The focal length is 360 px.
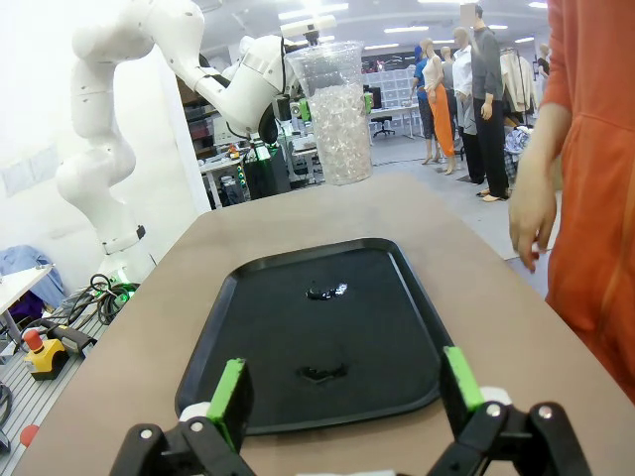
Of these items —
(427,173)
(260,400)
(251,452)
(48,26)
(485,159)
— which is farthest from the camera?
(427,173)

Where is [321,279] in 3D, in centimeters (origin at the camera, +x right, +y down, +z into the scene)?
(1.5, 3.9, 47.4)

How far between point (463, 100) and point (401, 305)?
3566 mm

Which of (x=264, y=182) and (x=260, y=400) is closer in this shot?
(x=260, y=400)

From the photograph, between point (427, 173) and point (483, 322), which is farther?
point (427, 173)

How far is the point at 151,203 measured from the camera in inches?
73.75

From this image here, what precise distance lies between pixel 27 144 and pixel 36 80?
417 mm

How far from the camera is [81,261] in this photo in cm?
208.9

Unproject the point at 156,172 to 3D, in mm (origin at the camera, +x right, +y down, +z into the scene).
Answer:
(-837, -421, 1814)

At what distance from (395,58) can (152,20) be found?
5.49 m

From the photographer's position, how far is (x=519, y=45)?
4.85 metres

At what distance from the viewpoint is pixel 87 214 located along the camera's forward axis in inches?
29.58

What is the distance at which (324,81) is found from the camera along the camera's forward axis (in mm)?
372

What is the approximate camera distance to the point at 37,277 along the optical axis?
3.061 ft

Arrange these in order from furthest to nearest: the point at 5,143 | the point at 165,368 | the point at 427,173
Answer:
the point at 427,173, the point at 5,143, the point at 165,368

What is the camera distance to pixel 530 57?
496.1 cm

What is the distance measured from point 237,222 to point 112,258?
0.34m

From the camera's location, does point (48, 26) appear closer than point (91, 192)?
No

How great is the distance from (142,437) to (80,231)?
2.41m

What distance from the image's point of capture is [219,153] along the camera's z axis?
3.67 metres

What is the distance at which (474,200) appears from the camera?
3.06 metres

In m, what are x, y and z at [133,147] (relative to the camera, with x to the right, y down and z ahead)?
(-0.957, -0.554, 1.745)

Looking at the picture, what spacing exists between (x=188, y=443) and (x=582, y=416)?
0.26 meters
